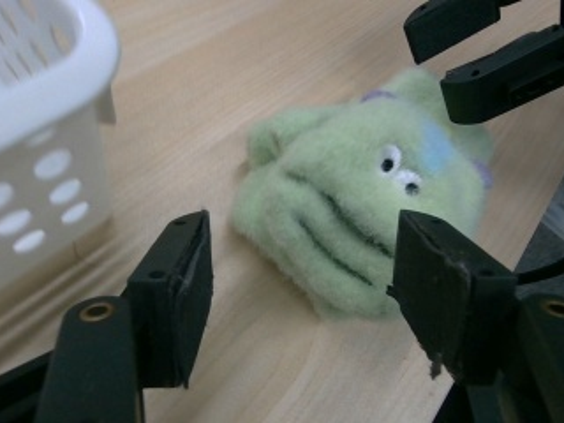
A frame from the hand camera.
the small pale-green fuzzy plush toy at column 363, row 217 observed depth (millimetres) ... 124
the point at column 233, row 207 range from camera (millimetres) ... 158
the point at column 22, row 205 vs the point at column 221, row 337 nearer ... point at column 22, row 205
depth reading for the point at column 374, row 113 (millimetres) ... 129
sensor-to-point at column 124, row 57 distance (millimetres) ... 177
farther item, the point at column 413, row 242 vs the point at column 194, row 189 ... point at column 194, row 189
